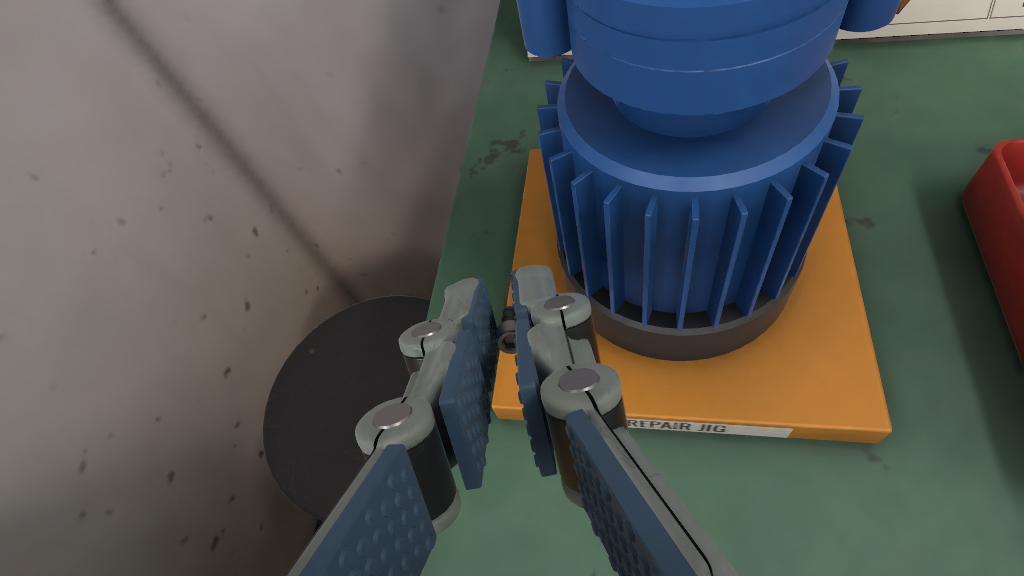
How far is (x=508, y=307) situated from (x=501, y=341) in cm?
1.8

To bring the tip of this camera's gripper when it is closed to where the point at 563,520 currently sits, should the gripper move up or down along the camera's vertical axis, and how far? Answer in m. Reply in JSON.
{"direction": "down", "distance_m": 0.085}

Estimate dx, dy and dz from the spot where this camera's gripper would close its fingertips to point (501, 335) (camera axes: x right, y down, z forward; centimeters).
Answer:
(-0.1, 0.2, 1.2)

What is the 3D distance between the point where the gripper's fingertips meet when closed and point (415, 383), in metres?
0.046

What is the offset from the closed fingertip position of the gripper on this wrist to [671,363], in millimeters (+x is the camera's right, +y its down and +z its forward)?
(72, 20, 74)

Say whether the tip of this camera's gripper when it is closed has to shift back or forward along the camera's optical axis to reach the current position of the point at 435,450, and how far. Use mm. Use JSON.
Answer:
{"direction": "back", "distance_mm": 58}

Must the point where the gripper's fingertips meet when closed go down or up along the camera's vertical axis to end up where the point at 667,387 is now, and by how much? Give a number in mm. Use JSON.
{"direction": "down", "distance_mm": 30}

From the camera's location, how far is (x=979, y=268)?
0.260m

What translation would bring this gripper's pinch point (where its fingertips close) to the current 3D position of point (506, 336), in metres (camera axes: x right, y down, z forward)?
(0.001, 0.003, 0.013)

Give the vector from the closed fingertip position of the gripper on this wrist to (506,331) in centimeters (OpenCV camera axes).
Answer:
(0.1, 0.1, 1.1)

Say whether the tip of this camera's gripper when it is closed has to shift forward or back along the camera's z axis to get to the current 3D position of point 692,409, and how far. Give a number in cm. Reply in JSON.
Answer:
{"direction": "forward", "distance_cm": 6.2}

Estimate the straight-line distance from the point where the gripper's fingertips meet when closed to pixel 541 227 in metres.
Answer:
0.136

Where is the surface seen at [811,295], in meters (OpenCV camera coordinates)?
(0.134, 0.003, 0.249)

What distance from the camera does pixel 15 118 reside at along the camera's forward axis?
0.542 m

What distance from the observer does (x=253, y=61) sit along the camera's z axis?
0.680m

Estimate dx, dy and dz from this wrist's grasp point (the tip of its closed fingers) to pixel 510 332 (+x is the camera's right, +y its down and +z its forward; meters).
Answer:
(0.002, 0.001, 0.011)

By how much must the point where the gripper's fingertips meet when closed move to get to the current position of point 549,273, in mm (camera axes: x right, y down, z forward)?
(14, -18, 5)

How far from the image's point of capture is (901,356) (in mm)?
245
